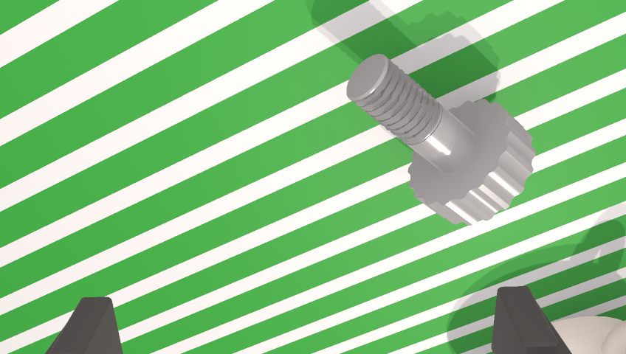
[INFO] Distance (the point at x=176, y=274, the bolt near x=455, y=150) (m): 0.124
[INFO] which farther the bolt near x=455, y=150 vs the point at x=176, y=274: point at x=176, y=274
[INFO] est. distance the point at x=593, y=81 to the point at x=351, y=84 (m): 0.086
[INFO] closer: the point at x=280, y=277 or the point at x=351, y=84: point at x=351, y=84
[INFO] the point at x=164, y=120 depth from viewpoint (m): 0.196
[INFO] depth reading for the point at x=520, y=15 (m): 0.184
